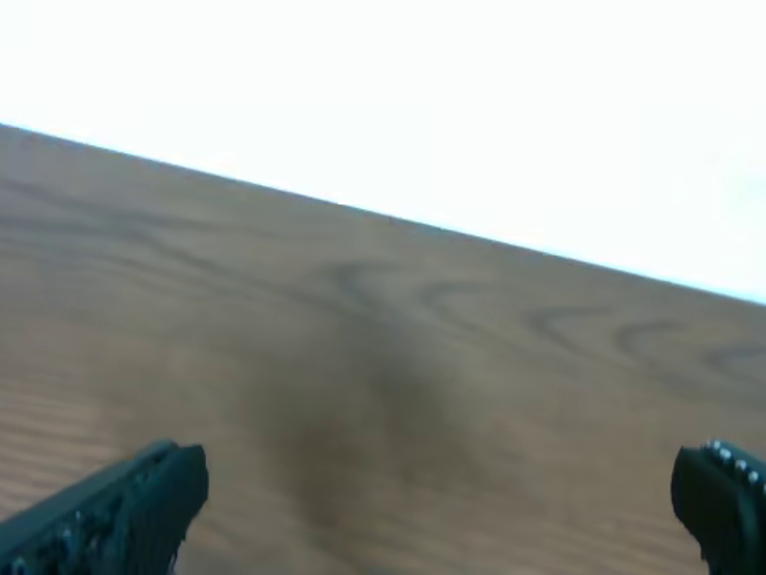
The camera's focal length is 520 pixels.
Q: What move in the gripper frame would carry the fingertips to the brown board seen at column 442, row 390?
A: Left by 0.1 centimetres / down by 20.0 centimetres / forward by 28.7 centimetres
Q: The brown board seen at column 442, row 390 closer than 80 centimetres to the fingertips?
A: Yes
